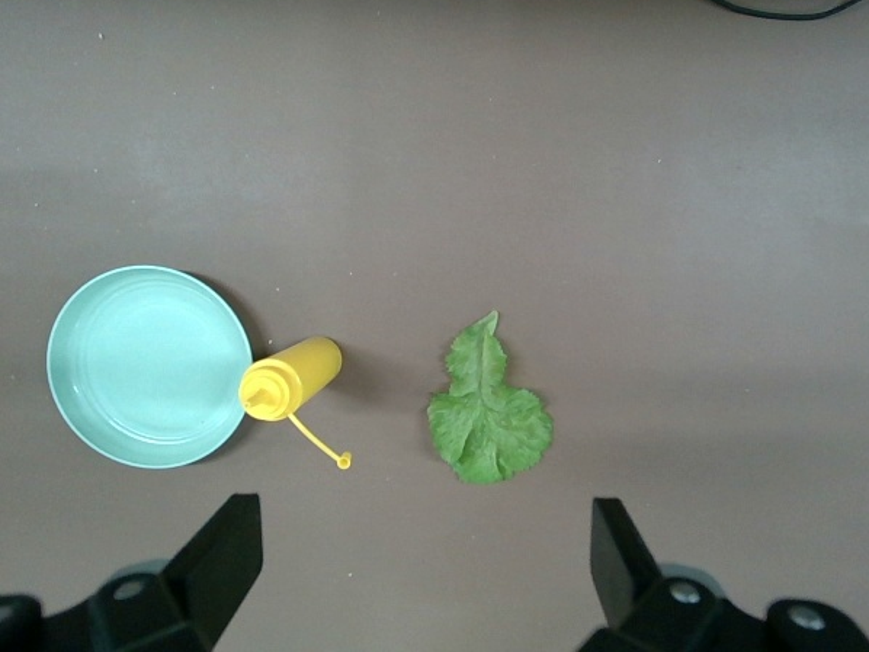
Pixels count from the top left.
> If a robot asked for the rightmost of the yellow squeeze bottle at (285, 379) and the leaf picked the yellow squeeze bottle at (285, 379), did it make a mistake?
Yes
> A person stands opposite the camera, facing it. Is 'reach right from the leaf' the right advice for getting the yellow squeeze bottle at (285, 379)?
Yes
